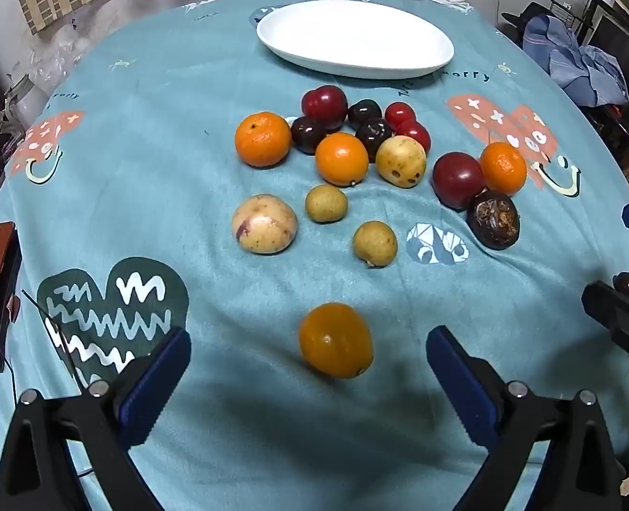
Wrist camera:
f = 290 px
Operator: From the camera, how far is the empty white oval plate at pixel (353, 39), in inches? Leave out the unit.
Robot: 12.4
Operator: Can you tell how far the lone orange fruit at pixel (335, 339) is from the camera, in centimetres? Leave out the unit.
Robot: 13.8
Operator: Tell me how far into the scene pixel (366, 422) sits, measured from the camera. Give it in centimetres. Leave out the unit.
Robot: 14.5
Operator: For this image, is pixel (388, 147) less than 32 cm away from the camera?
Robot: Yes
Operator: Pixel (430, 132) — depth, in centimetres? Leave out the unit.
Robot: 23.6
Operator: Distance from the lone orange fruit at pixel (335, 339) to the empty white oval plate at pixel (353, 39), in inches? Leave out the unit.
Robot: 15.0
